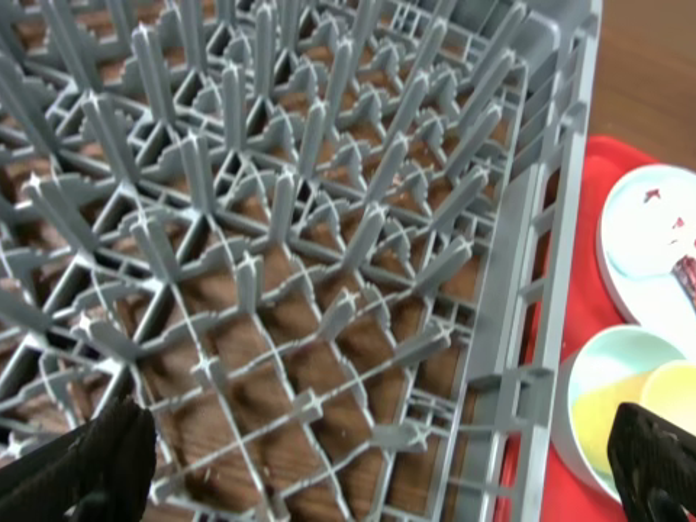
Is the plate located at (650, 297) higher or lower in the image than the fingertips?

The plate located at (650, 297) is higher in the image.

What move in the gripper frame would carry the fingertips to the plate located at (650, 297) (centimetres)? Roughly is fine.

The gripper should go 22 cm right, 13 cm down and 27 cm forward.

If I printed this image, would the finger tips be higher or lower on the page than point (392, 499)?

The finger tips are higher in the image.

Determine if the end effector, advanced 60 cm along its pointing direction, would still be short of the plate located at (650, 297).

no

